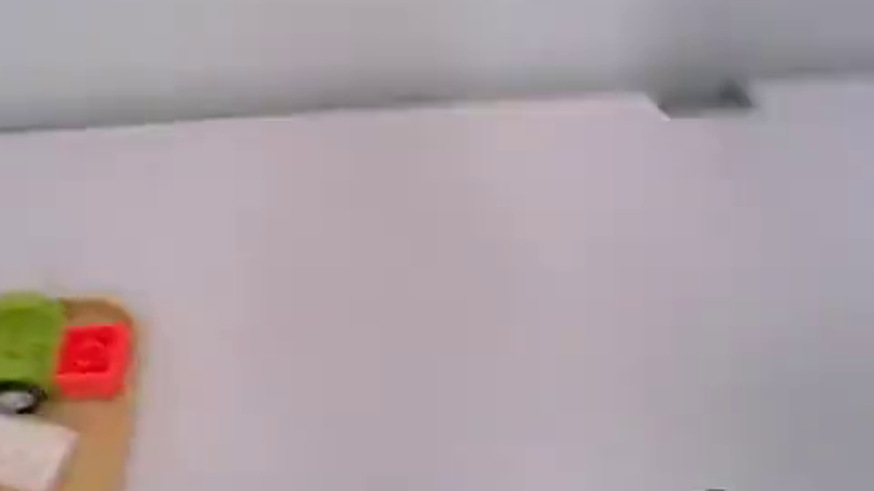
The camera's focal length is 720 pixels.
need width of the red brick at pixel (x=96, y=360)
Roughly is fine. 4 cm
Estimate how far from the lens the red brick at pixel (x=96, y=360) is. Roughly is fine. 36 cm
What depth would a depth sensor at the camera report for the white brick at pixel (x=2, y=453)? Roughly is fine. 34 cm
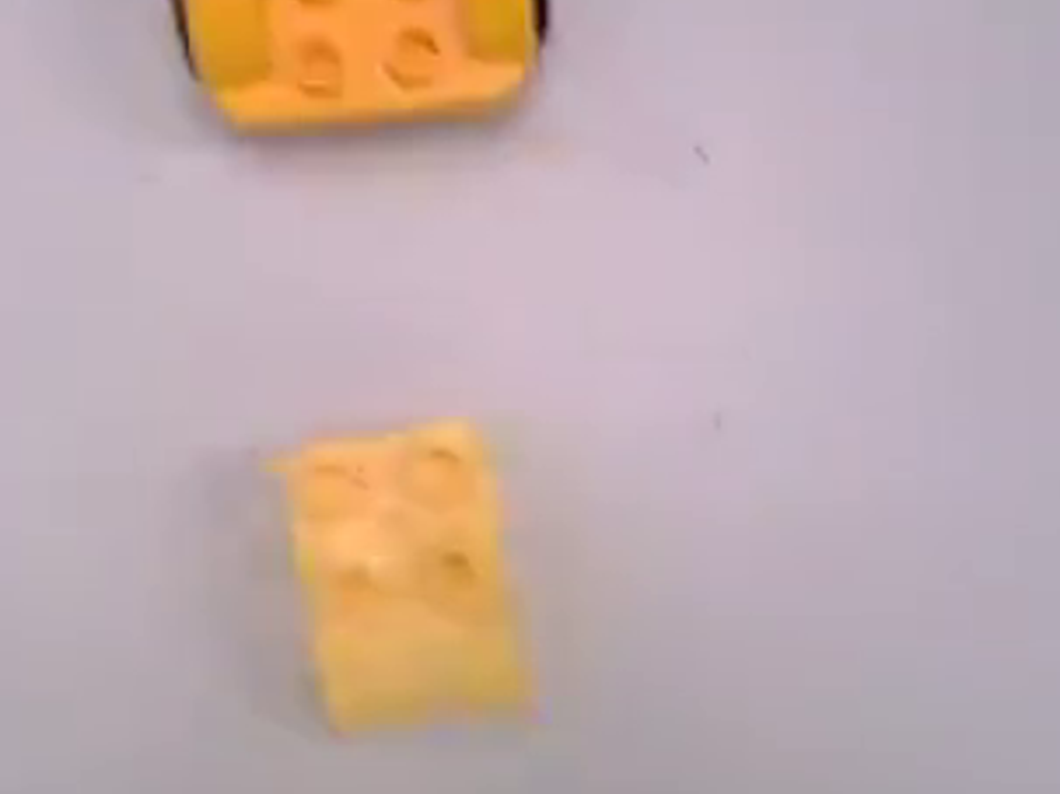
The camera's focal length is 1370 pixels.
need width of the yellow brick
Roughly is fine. 3 cm
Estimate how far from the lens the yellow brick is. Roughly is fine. 21 cm
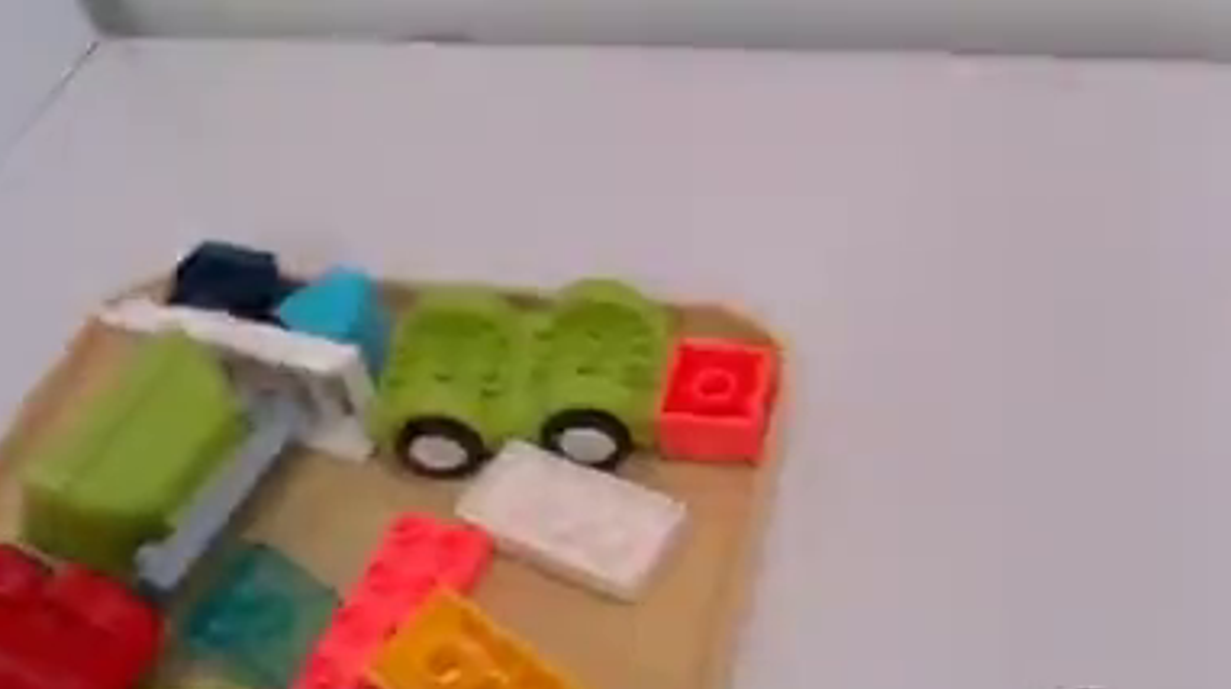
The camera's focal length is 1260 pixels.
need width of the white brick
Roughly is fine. 3 cm
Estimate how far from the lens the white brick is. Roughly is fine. 38 cm
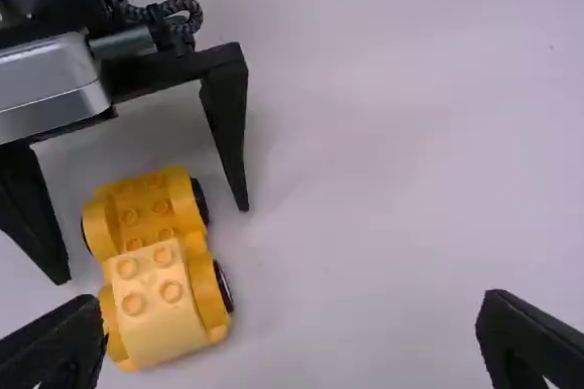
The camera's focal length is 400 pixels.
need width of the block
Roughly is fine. 5 cm
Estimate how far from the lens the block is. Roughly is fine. 17 cm
